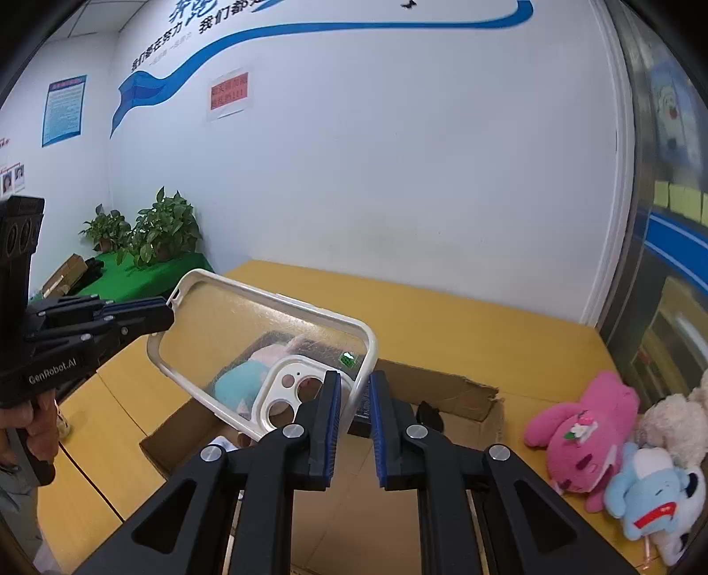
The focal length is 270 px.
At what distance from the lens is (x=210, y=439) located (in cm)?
36.5

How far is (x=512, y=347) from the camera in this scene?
58.9 centimetres

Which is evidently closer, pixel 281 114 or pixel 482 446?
pixel 482 446

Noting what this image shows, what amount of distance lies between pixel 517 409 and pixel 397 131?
757mm

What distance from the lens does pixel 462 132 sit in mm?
587

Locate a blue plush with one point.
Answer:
[655, 491]

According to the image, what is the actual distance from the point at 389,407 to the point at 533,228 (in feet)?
2.563

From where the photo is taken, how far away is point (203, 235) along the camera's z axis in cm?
112.5

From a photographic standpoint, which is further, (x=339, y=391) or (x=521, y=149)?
(x=521, y=149)

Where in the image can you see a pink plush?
[584, 425]

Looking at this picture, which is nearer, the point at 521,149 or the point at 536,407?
the point at 536,407

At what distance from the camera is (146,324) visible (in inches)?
5.25

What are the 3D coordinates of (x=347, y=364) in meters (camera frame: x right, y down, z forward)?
(-0.003, 0.028, 0.132)

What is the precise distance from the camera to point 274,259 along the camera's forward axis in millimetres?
1032

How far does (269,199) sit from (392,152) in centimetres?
47.7

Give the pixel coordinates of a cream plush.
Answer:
[673, 420]

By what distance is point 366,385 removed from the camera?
0.404 feet

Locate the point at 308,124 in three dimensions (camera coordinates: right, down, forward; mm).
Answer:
(-146, -585, 726)

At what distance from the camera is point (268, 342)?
5.78 inches

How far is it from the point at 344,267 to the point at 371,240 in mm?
146

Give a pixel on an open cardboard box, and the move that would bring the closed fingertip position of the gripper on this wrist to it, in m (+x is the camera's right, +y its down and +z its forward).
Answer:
[447, 389], offset (0.153, 0.101, 0.286)
